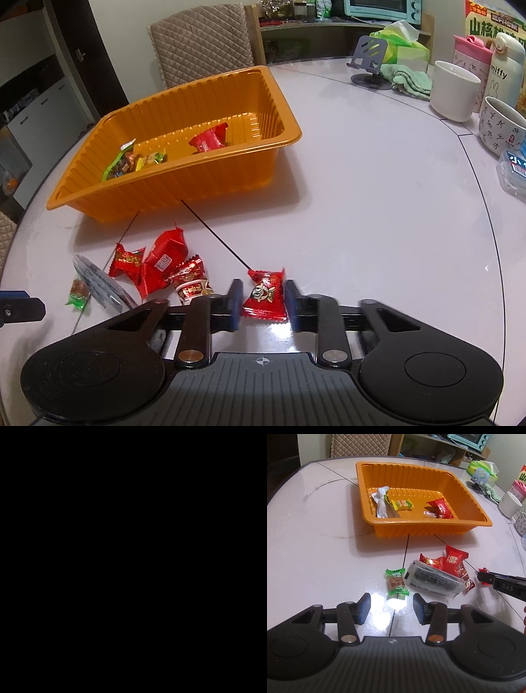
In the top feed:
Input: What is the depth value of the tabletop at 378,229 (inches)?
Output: Around 7.8 inches.
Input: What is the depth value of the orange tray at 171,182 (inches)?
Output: Around 8.5 inches.
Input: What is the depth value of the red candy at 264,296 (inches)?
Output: Around 6.1 inches.
